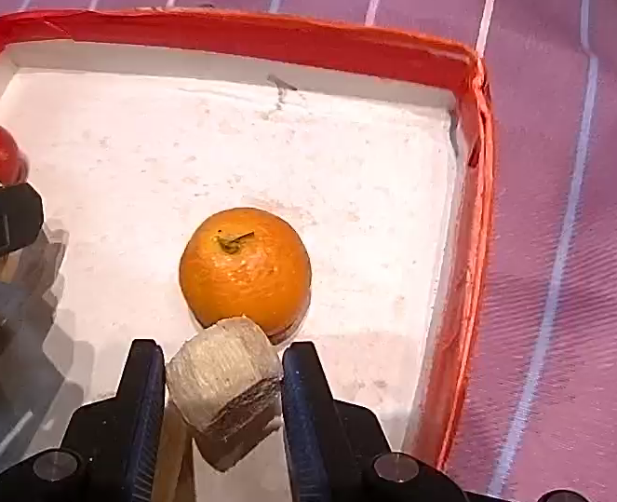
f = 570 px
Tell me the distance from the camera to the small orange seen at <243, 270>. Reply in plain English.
About 0.137 m.
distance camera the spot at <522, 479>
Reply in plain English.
Its depth is about 0.133 m.
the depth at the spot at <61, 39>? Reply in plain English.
About 0.204 m from the camera.
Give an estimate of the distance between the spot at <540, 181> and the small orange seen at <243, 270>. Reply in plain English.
They're about 0.098 m apart.
